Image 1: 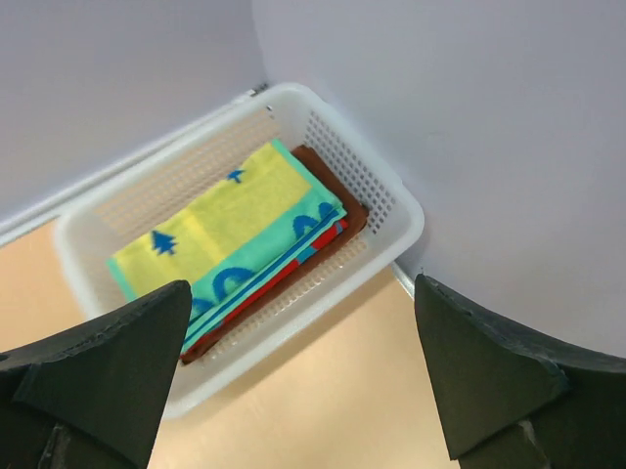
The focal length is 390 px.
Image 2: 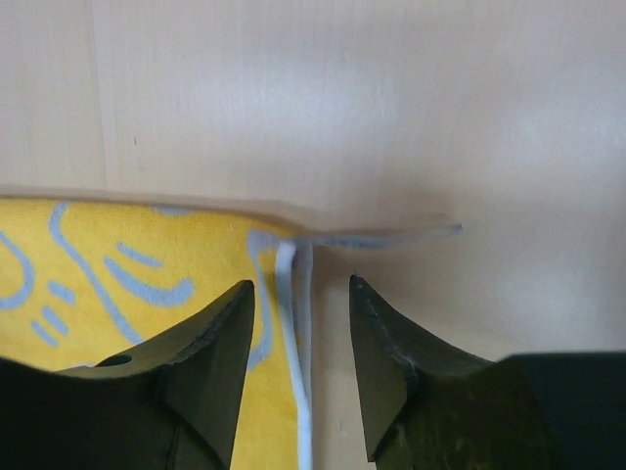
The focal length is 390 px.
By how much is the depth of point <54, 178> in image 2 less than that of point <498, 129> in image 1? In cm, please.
7.2 centimeters.

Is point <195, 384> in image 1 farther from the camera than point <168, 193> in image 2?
Yes.

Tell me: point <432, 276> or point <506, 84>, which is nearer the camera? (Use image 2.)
Point <506, 84>.

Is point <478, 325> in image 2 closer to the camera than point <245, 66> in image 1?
Yes.

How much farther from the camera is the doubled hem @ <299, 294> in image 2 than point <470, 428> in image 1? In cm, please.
6.6 centimeters.

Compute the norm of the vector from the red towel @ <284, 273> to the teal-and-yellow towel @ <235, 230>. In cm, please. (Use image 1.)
7.9 centimeters.

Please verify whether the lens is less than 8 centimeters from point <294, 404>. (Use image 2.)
No.

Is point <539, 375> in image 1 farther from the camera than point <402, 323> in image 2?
No.

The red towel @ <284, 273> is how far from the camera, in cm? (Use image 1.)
45.1 centimeters.

